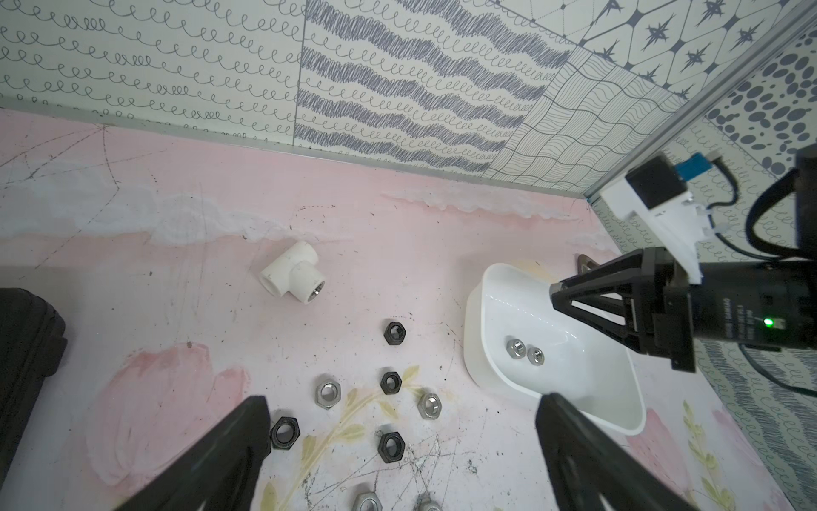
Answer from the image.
> Is the silver nut at pixel (x=327, y=392) less than 4 in from where the fingers end?
No
